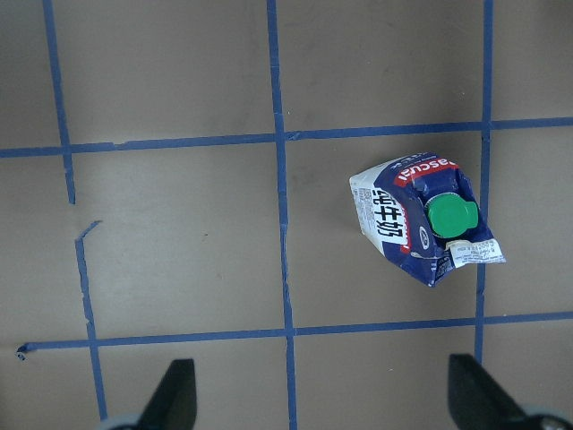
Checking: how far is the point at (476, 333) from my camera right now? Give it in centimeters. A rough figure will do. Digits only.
52
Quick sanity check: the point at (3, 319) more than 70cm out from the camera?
Nope
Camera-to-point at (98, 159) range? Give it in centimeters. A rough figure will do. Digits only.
47
